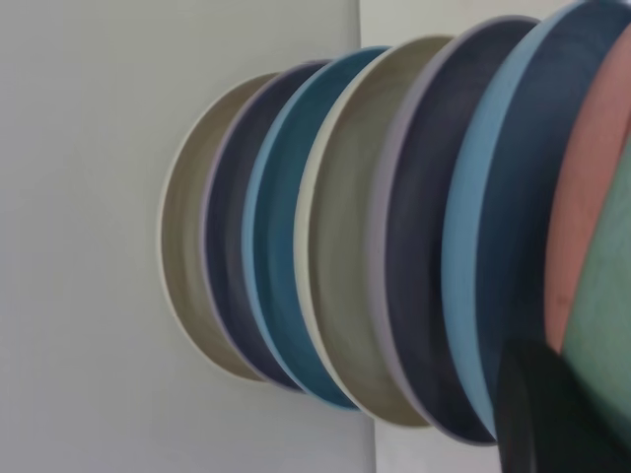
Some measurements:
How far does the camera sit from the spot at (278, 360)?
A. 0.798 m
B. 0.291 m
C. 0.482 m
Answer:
B
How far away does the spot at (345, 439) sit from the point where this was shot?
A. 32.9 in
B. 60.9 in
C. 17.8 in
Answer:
C
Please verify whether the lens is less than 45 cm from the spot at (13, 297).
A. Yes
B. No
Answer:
A
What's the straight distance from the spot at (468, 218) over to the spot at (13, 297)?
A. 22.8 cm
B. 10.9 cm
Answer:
A
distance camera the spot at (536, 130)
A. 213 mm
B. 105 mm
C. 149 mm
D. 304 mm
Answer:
A
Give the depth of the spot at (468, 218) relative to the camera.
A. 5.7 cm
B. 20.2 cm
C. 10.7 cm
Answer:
B
